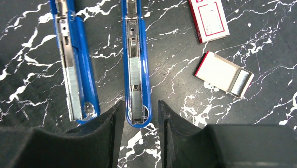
required jaw opening for the cardboard tray located at (x=220, y=71) ... 4.2 centimetres.
line length the cardboard tray located at (x=220, y=71) to the red-and-white box sleeve located at (x=208, y=19) ... 7.5 centimetres.
the cardboard tray located at (x=220, y=71) tip-to-tip length ... 7.3 centimetres.
